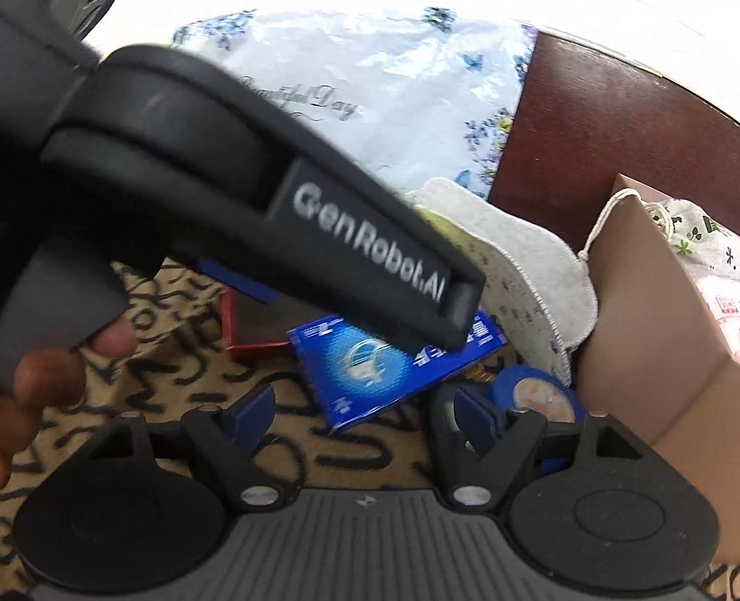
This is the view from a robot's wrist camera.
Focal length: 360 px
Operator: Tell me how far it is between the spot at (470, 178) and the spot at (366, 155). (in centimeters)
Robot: 11.3
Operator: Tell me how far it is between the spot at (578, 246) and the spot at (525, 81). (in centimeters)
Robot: 16.8
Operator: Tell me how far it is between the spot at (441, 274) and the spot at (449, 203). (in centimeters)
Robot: 28.0
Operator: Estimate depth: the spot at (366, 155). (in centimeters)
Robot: 36.3
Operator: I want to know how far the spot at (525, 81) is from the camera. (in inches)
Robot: 10.4
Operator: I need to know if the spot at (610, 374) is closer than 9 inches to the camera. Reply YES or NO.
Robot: YES
